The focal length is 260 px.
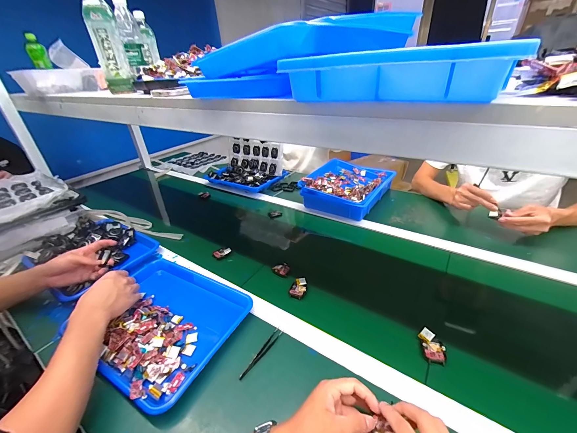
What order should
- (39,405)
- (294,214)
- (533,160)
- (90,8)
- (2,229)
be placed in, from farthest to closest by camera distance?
(294,214), (2,229), (90,8), (39,405), (533,160)

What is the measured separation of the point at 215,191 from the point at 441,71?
1130mm

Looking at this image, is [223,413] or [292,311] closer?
[223,413]

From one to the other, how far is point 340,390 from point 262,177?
86.9 centimetres

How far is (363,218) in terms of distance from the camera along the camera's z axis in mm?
844

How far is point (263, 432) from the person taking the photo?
32.6cm

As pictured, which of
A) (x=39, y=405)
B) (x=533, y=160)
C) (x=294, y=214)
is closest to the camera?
(x=533, y=160)

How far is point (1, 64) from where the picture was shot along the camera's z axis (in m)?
1.007

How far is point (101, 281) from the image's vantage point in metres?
0.495

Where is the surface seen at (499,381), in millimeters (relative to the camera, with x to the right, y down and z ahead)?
(503, 393, 617)

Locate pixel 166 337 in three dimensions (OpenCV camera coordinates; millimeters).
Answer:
(-234, 233, 497)

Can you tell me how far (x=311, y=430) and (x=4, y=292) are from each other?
726mm

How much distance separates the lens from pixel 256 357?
1.508 ft

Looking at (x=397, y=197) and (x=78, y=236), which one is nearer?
(x=78, y=236)

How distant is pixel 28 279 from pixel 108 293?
26.6 centimetres

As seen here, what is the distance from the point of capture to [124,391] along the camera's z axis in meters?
0.401

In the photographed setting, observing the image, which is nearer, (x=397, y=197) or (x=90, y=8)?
(x=90, y=8)

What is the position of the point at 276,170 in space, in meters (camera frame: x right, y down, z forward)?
(-0.049, -0.190, 1.081)

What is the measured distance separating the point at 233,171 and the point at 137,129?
532 mm

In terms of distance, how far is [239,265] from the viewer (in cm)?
68.1

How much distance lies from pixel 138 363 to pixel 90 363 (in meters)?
0.074

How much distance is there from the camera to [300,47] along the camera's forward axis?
305 mm

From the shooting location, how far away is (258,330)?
19.74 inches
